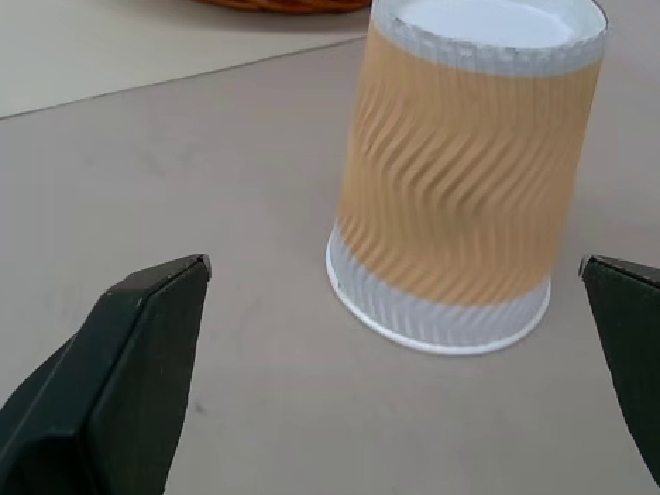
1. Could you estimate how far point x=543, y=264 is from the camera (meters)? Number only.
0.152
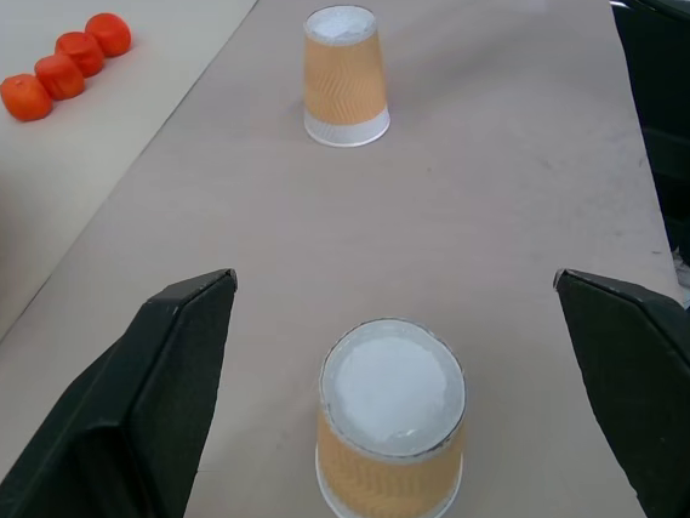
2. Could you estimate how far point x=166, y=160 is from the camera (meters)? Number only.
0.387
